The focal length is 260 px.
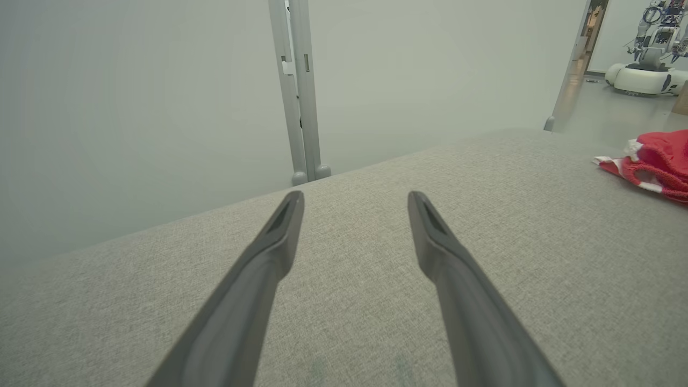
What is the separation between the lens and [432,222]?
9.4 cm

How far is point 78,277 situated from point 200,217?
0.373 ft

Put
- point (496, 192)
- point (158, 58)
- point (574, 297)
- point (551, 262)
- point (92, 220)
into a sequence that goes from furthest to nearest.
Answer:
point (92, 220), point (158, 58), point (496, 192), point (551, 262), point (574, 297)

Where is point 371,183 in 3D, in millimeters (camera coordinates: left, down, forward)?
(-37, -3, 339)

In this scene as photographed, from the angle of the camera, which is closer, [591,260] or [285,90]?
[591,260]

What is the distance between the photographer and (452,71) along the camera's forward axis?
73.9cm

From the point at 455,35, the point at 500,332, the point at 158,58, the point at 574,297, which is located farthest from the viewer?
the point at 455,35

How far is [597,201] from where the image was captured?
279mm

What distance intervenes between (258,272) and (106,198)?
589 mm

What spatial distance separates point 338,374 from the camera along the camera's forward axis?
0.476 ft

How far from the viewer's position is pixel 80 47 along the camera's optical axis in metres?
0.377

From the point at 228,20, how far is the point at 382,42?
1.095 ft

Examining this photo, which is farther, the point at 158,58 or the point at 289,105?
the point at 289,105

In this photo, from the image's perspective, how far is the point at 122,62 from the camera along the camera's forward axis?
1.343ft

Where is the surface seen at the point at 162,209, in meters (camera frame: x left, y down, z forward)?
(0.376, 0.050, 0.538)

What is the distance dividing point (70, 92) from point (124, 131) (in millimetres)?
91

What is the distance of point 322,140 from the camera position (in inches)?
25.52

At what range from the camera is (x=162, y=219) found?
545 millimetres

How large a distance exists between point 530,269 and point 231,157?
1.778 ft

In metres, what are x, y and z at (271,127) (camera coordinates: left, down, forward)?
(0.156, -0.128, 0.575)

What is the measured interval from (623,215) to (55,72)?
0.768 meters

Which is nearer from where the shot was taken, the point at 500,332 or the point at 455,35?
the point at 500,332

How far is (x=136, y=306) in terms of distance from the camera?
18.7 centimetres
